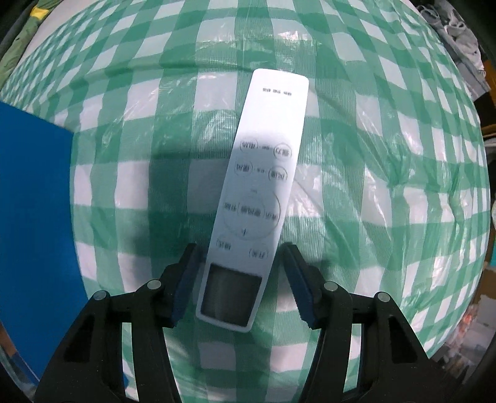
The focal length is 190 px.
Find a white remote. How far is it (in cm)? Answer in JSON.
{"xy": [257, 198], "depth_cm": 10.0}
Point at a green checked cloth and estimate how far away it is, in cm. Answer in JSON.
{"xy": [387, 185], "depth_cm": 9.2}
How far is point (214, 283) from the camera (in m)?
0.102
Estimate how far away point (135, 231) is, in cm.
11.2
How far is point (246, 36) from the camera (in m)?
0.100
